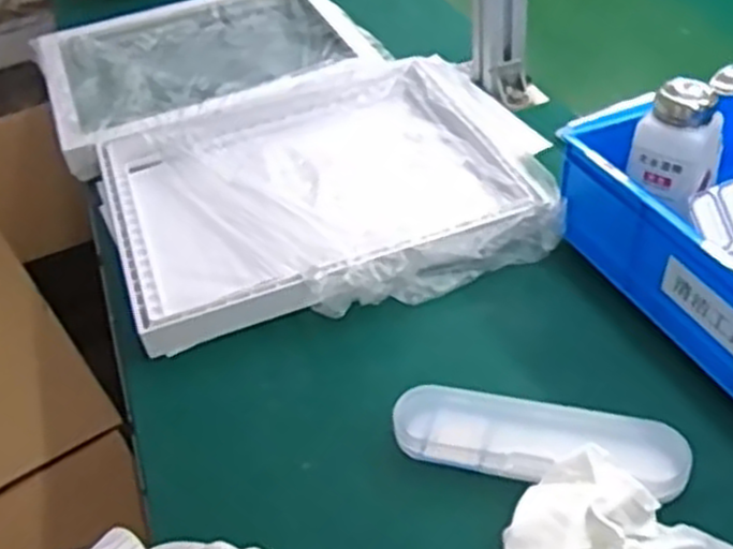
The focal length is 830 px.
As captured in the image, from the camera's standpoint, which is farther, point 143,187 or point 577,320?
point 143,187

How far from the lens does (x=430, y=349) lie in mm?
585

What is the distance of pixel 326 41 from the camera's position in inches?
35.70

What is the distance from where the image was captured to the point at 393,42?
904 millimetres

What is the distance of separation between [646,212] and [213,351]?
0.321m

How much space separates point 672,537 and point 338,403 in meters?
0.225

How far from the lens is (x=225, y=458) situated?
0.540 meters

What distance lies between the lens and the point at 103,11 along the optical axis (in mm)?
1077

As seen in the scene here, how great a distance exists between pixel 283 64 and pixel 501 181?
0.343 metres

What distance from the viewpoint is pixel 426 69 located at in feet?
2.669

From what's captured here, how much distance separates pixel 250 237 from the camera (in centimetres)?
68.4

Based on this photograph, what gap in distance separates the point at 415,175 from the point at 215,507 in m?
0.320

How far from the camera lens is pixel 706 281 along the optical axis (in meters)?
0.499

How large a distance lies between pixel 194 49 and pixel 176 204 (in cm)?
30.9

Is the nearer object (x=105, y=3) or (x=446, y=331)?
(x=446, y=331)

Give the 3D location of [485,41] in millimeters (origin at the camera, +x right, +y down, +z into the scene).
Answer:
(115, -224, 793)

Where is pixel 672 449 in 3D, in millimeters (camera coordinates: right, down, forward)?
(176, 101, 471)

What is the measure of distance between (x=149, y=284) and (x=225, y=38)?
0.435 meters

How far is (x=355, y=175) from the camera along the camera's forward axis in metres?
0.717

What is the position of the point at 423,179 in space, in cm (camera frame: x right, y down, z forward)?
(4.8, -7.9, 69.3)

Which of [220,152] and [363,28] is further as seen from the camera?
[363,28]

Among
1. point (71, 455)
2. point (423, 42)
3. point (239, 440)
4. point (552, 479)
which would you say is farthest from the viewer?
point (423, 42)

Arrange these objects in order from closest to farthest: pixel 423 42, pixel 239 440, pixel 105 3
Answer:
1. pixel 239 440
2. pixel 423 42
3. pixel 105 3
